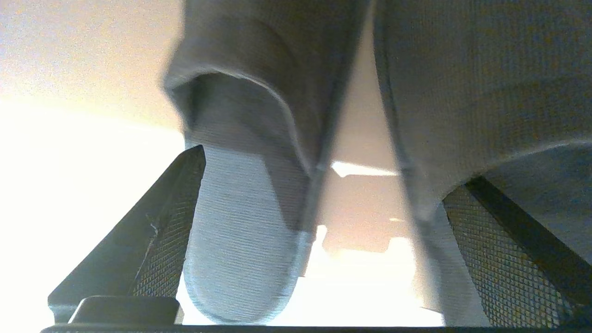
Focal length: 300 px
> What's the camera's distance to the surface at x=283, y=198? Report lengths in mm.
154 mm
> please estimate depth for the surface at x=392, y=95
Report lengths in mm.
138 mm
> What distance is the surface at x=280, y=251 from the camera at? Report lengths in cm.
15.6 cm
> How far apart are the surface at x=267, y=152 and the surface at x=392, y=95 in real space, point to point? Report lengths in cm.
6.7 cm
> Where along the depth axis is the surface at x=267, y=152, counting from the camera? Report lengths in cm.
15.3 cm
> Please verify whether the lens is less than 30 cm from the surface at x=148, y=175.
Yes
